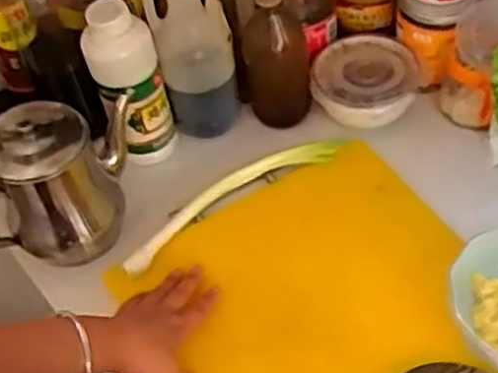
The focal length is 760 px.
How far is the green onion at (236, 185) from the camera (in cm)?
83.7
